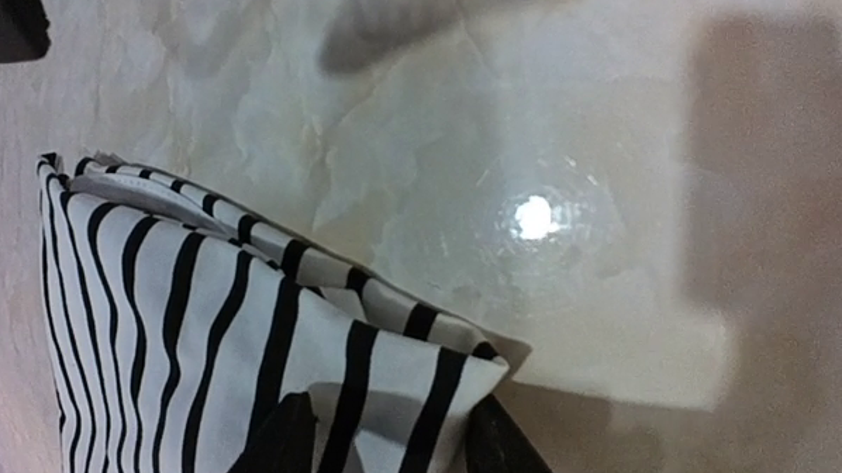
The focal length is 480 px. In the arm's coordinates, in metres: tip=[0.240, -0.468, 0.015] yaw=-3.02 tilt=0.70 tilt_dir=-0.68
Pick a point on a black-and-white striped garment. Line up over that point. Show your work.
Black-and-white striped garment: pixel (192, 313)
Spot straight below the gripper: (389, 417)
Error right in the picture: about -0.058 m
Error up in the picture: about 0.014 m
Picture right, in the arm's axes = (cos(yaw), sin(yaw)) = (cos(-3.02), sin(-3.02)) = (-0.993, -0.121)
Picture up, in the arm's axes = (-sin(yaw), cos(yaw)) = (0.121, -0.993)
Move = error right * picture right + error up * picture up = -0.058 * (-0.993, -0.121) + 0.014 * (0.121, -0.993) = (0.059, -0.007) m
New position = tip + move = (0.240, -0.468) + (0.059, -0.007) = (0.299, -0.475) m
Length of the move = sqrt(0.059^2 + (-0.007)^2) = 0.059 m
Lined up already (within 0.02 m)? 0.059 >= 0.02, so no
